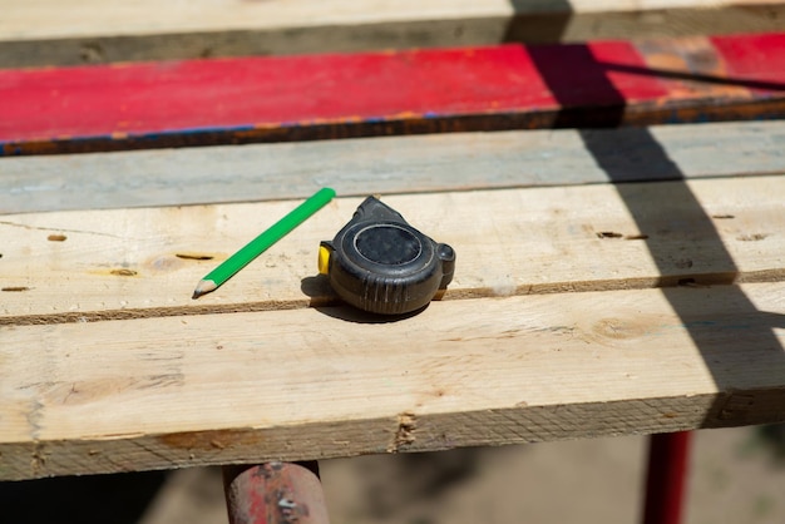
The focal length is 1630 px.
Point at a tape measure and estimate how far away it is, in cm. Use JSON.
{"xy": [385, 262], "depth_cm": 90.4}
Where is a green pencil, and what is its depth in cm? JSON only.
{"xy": [262, 242], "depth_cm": 95.7}
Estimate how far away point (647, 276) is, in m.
0.948
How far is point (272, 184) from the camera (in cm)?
102.7
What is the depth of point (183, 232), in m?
0.976
